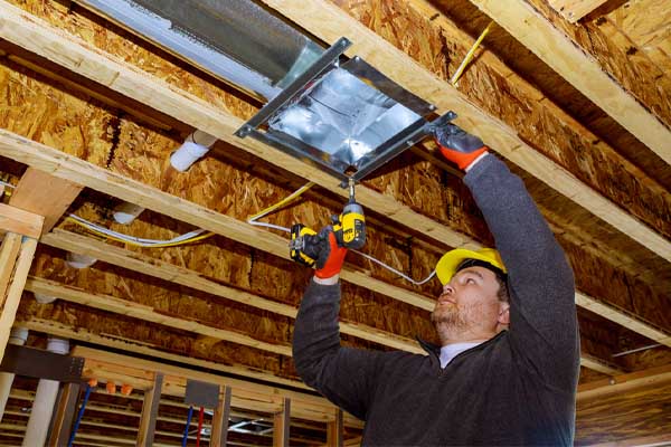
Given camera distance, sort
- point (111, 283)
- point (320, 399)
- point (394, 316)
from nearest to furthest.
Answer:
point (111, 283) < point (394, 316) < point (320, 399)

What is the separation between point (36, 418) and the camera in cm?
298

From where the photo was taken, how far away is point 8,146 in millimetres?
1626

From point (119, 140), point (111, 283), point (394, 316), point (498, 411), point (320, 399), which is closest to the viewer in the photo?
point (498, 411)

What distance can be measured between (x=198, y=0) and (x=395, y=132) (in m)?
0.67

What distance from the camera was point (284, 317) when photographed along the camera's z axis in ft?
10.9

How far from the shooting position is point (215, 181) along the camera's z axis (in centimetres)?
207

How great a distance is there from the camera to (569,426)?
1178 mm

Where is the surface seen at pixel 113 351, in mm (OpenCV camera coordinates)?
(-1436, 828, 3596)

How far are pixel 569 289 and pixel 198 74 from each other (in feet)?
3.73

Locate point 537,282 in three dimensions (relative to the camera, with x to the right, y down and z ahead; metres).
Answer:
(0.43, 0.12, 1.17)

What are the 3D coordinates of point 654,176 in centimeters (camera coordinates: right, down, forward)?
(145, -22, 253)

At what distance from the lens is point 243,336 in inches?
122

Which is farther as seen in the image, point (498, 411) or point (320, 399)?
point (320, 399)

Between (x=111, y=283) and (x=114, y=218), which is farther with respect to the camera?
(x=111, y=283)

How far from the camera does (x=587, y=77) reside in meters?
1.63

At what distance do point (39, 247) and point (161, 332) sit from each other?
3.50 feet

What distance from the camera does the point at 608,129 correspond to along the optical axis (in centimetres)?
231

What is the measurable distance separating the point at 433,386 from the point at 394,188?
2.94 ft

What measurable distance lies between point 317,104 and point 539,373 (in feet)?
2.97

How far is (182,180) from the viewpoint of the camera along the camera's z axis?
1.95 m

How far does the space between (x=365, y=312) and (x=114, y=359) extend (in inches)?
61.8
